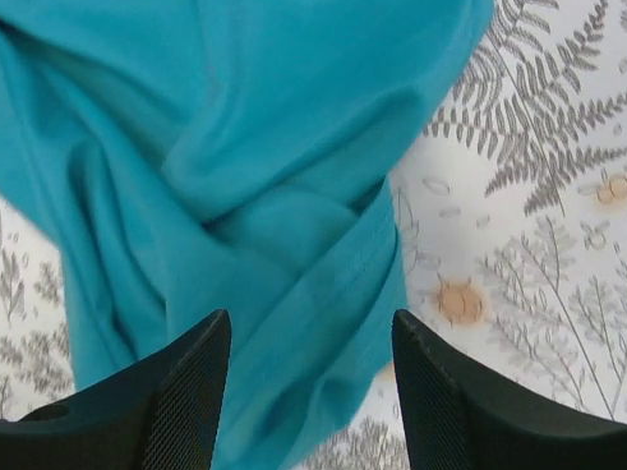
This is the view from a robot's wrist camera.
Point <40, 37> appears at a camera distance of 0.224 metres.
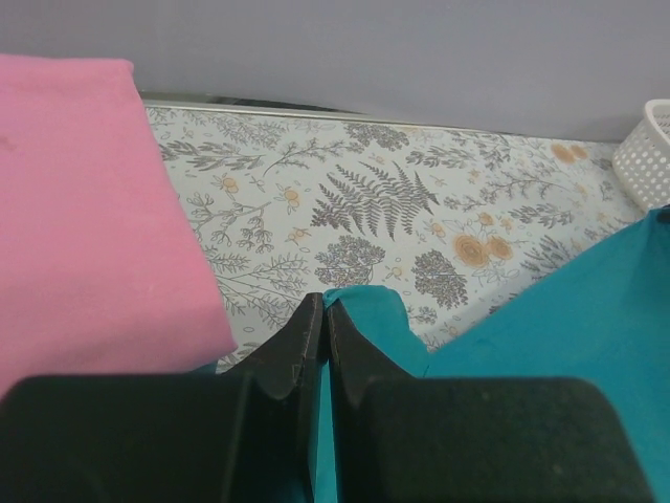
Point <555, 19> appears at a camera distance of 0.462 metres.
